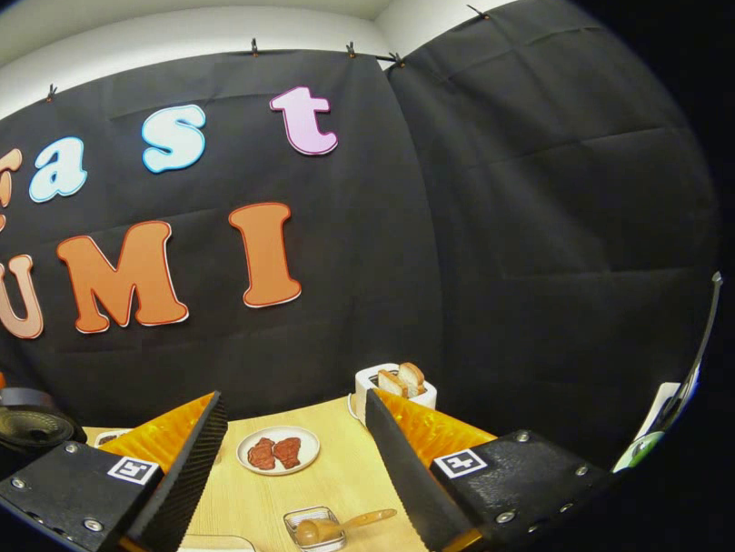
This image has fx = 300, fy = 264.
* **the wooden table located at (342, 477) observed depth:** 0.475 meters.
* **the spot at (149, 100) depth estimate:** 0.508 meters.
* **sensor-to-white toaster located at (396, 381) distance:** 0.577 meters.
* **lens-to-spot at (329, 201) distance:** 0.797 meters.
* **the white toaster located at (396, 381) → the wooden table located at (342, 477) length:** 0.270 meters.
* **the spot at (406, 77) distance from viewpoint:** 0.853 meters.
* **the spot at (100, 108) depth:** 0.432 meters.
